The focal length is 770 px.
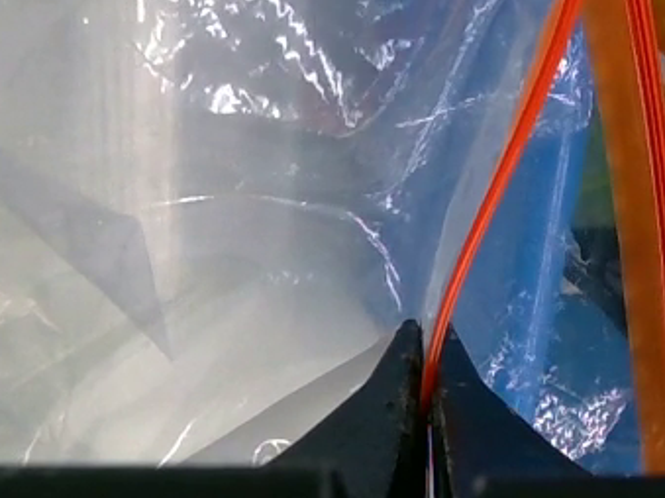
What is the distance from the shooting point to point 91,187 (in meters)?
0.256

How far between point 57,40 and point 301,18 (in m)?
0.081

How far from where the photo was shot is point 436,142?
0.293 m

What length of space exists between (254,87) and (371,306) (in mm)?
103

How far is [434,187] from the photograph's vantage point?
0.977 feet

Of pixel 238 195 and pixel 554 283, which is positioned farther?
pixel 238 195

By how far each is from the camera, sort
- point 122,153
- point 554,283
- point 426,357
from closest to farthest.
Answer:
point 426,357 → point 554,283 → point 122,153

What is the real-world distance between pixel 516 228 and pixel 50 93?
0.475 ft

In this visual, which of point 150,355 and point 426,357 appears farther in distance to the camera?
point 150,355

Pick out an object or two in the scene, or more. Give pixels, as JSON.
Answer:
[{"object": "clear film", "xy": [191, 118]}]

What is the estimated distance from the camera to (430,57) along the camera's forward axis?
287 millimetres

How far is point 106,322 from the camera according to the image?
27.4 centimetres

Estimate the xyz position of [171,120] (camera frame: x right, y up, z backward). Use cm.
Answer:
(-5.3, 4.3, -26.1)

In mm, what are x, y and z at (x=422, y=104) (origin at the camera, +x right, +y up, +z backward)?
(34, 56, -291)

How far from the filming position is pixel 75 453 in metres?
0.285

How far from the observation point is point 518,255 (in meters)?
0.215

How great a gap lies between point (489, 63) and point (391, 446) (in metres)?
0.220

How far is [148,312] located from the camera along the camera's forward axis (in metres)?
0.280
